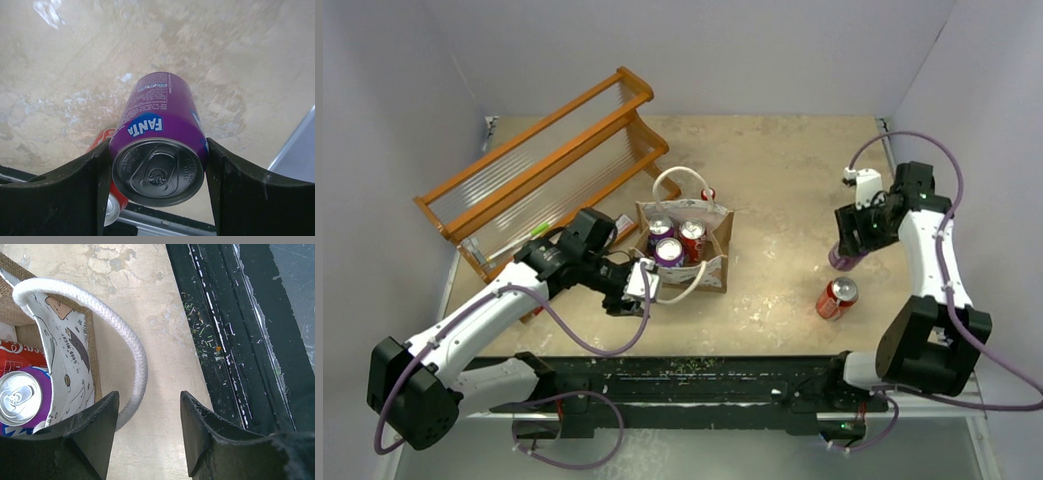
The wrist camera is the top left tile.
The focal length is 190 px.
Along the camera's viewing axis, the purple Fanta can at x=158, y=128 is 4.2in out.
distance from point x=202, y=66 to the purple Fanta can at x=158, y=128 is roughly 6.3in
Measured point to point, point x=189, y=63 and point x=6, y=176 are 13.4in apart.
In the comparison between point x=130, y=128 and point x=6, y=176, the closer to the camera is point x=130, y=128.
